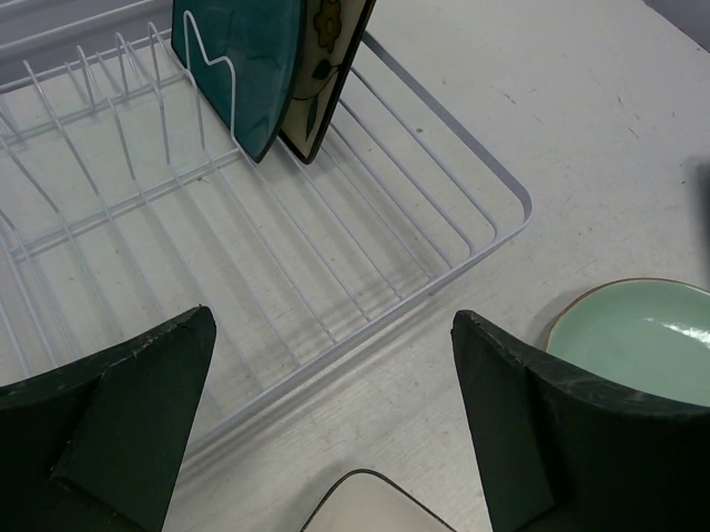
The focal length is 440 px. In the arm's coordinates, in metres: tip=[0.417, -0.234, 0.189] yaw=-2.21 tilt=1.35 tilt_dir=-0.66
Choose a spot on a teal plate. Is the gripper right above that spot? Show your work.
Teal plate: pixel (257, 33)
Where the gripper would land: (310, 403)
Gap right in the picture ~ -0.051 m
Gap up in the picture ~ 0.223 m
Picture right, in the arm's axes = (cos(yaw), sin(yaw)) = (cos(-2.21), sin(-2.21)) = (-0.597, -0.803)
Picture up, in the arm's axes = (-sin(yaw), cos(yaw)) = (0.803, -0.597)
Move = gap right * picture right + gap up * picture up = -0.051 * (-0.597, -0.803) + 0.223 * (0.803, -0.597) = (0.210, -0.092) m
New position = tip + move = (0.417, -0.234) + (0.210, -0.092) = (0.627, -0.326) m
Length of the move = sqrt(0.210**2 + (-0.092)**2) = 0.229 m
Lined up (within 0.02 m)? 0.229 >= 0.02, so no
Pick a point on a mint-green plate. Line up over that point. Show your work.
Mint-green plate: pixel (637, 333)
Where the gripper would land: (310, 403)
Gap right in the picture ~ 0.264 m
Gap up in the picture ~ 0.062 m
Picture right, in the arm's axes = (cos(yaw), sin(yaw)) = (cos(-2.21), sin(-2.21)) = (-0.597, -0.803)
Picture up, in the arm's axes = (-sin(yaw), cos(yaw)) = (0.803, -0.597)
Move = gap right * picture right + gap up * picture up = 0.264 * (-0.597, -0.803) + 0.062 * (0.803, -0.597) = (-0.108, -0.249) m
New position = tip + move = (0.417, -0.234) + (-0.108, -0.249) = (0.309, -0.483) m
Length of the move = sqrt((-0.108)**2 + (-0.249)**2) = 0.271 m
Lined up before the move (within 0.02 m)? 0.271 >= 0.02, so no
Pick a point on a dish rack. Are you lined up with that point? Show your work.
Dish rack: pixel (139, 216)
Where the gripper would land: (310, 403)
Gap right in the picture ~ -0.144 m
Gap up in the picture ~ 0.141 m
Picture right, in the arm's axes = (cos(yaw), sin(yaw)) = (cos(-2.21), sin(-2.21)) = (-0.597, -0.803)
Picture up, in the arm's axes = (-sin(yaw), cos(yaw)) = (0.803, -0.597)
Move = gap right * picture right + gap up * picture up = -0.144 * (-0.597, -0.803) + 0.141 * (0.803, -0.597) = (0.199, 0.031) m
New position = tip + move = (0.417, -0.234) + (0.199, 0.031) = (0.616, -0.203) m
Length of the move = sqrt(0.199**2 + 0.031**2) = 0.201 m
Lined up (within 0.02 m)? 0.201 >= 0.02, so no
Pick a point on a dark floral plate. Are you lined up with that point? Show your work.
Dark floral plate: pixel (336, 22)
Where the gripper would land: (310, 403)
Gap right in the picture ~ 0.002 m
Gap up in the picture ~ 0.229 m
Picture right, in the arm's axes = (cos(yaw), sin(yaw)) = (cos(-2.21), sin(-2.21)) = (-0.597, -0.803)
Picture up, in the arm's axes = (-sin(yaw), cos(yaw)) = (0.803, -0.597)
Move = gap right * picture right + gap up * picture up = 0.002 * (-0.597, -0.803) + 0.229 * (0.803, -0.597) = (0.183, -0.138) m
New position = tip + move = (0.417, -0.234) + (0.183, -0.138) = (0.600, -0.372) m
Length of the move = sqrt(0.183**2 + (-0.138)**2) = 0.229 m
Lined up (within 0.02 m)? 0.229 >= 0.02, so no
